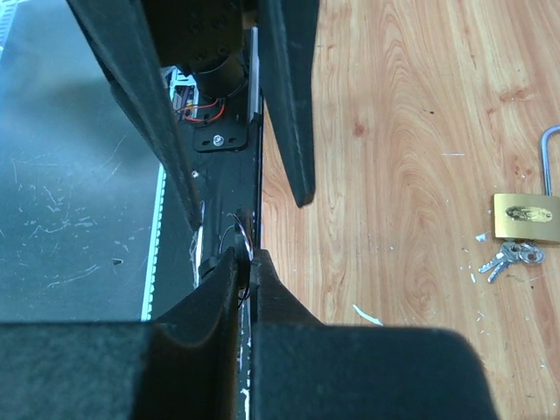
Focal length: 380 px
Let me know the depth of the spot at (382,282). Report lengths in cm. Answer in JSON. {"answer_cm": 38.2}
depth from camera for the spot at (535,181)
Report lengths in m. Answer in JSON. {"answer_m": 0.384}
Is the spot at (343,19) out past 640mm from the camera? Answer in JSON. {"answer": false}
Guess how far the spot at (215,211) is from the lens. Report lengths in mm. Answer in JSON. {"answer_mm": 444}
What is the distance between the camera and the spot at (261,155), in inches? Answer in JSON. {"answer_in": 18.3}
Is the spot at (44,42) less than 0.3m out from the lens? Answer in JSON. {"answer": false}
